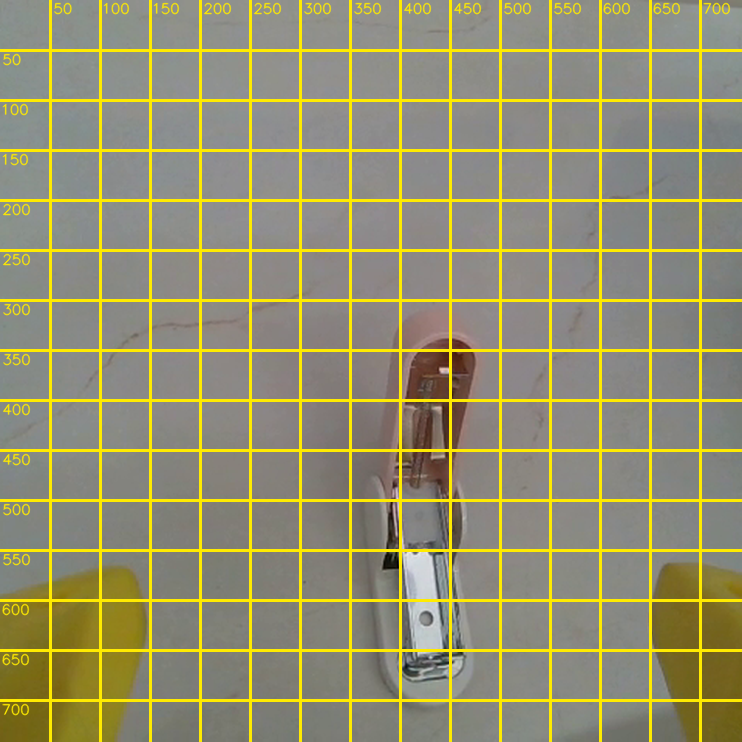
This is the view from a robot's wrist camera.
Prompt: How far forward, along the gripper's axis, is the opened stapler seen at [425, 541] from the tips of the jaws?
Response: I'd say 0.074 meters.

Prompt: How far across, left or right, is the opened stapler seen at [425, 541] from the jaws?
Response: It's 0.009 meters to the right.

